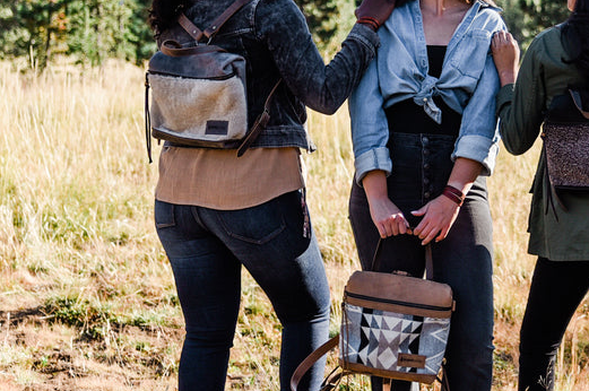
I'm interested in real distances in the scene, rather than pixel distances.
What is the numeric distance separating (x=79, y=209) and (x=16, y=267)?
766 mm

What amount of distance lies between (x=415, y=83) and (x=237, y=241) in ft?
2.43

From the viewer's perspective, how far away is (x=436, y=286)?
2.26 m

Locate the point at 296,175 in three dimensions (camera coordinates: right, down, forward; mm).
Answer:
(10, -65, 2474)

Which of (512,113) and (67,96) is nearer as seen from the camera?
(512,113)

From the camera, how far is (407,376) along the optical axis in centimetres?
229

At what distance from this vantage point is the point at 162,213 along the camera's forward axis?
2537 mm

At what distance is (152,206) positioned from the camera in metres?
6.03

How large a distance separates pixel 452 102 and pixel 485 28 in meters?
0.26

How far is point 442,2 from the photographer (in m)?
2.44

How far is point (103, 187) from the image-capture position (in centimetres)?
607

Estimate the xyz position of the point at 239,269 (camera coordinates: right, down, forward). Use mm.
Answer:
(-184, 252, 2718)

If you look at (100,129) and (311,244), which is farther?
(100,129)

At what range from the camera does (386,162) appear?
235 cm

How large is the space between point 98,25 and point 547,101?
29116mm

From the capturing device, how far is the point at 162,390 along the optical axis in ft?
12.5

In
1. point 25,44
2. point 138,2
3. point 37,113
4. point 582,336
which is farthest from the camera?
point 138,2

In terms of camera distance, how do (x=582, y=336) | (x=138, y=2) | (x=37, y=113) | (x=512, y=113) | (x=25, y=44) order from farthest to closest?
(x=138, y=2), (x=25, y=44), (x=37, y=113), (x=582, y=336), (x=512, y=113)

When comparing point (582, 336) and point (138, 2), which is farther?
point (138, 2)

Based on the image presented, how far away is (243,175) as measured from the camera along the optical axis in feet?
7.85

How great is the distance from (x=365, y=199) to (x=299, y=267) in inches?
12.1

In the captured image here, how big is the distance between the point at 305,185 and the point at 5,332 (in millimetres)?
2477

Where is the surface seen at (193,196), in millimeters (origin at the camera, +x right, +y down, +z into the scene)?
(-306, -2, 2443)
